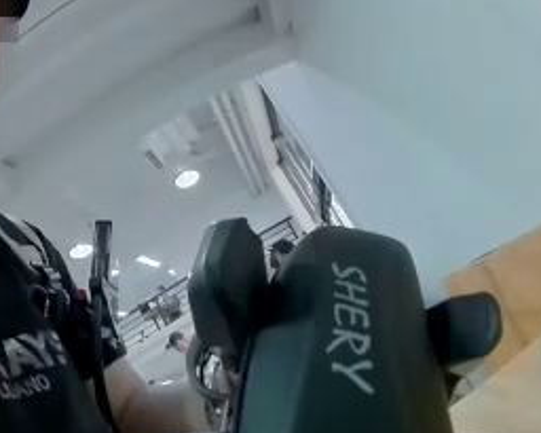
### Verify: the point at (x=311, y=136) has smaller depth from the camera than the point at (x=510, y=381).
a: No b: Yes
a

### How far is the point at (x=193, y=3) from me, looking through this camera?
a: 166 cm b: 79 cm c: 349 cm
a

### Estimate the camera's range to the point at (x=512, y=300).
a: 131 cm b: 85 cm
b

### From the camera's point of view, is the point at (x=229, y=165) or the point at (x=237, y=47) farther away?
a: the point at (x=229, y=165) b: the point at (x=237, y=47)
a

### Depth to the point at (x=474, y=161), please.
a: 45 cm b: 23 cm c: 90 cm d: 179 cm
c

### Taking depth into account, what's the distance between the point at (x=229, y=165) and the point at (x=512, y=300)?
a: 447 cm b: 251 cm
a

